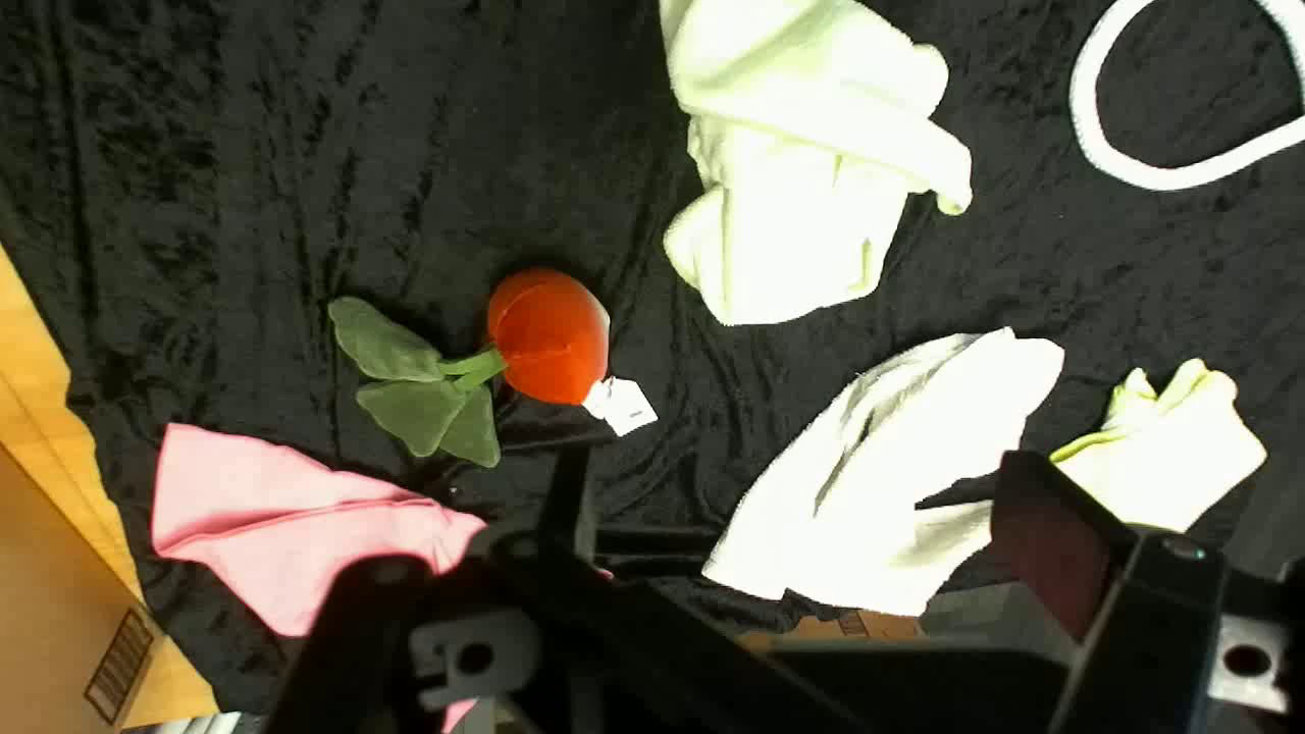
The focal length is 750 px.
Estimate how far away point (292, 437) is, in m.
0.520
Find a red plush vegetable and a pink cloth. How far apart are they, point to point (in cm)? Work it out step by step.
Red plush vegetable: pixel (551, 336), depth ~ 43.4 cm
Pink cloth: pixel (296, 515), depth ~ 54.3 cm
Offset across the image ~ 23.6 cm
Depth offset = 54.3 - 43.4 = 10.9 cm
Total distance = sqrt(offset across the image**2 + depth offset**2) = sqrt(23.6**2 + 10.9**2) = 26.0 cm
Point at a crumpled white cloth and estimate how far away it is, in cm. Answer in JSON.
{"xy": [887, 479], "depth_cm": 58.3}
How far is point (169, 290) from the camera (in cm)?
45.5
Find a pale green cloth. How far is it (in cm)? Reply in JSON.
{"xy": [795, 173], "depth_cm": 42.5}
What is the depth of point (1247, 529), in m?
0.735
